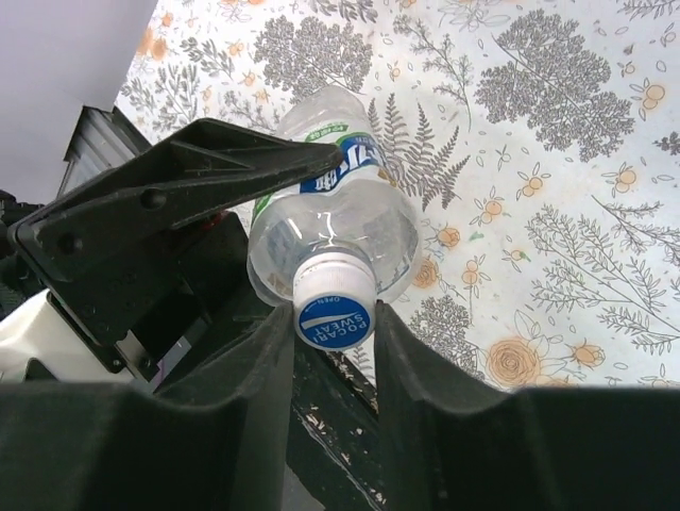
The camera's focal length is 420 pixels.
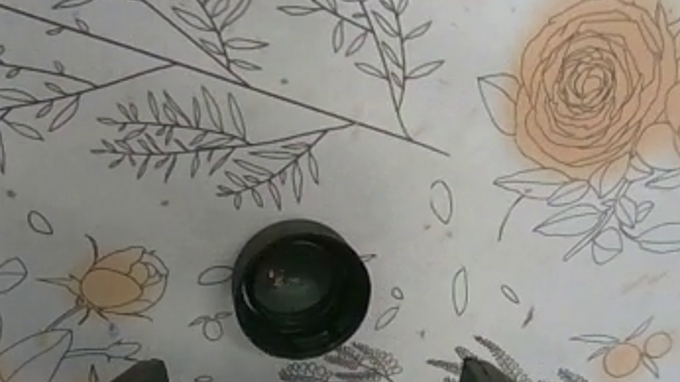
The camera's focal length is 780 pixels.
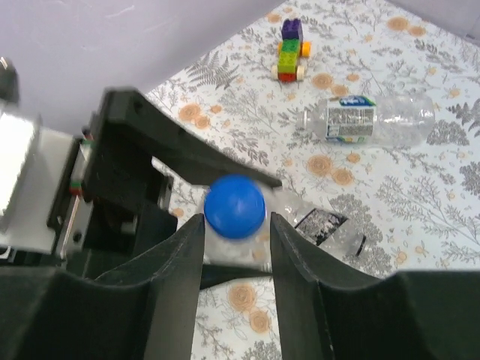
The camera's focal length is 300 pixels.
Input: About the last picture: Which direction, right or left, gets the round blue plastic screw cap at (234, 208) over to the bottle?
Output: Right
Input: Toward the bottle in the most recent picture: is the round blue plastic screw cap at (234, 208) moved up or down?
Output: Up
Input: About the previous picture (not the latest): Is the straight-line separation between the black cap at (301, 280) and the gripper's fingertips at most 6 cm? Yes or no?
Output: Yes
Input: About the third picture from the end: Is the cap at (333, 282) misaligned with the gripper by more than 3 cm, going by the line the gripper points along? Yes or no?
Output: No
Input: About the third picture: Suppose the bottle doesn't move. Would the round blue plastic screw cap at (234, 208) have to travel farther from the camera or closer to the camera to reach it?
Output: Farther
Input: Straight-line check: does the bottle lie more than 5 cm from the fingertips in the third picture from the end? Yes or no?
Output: No
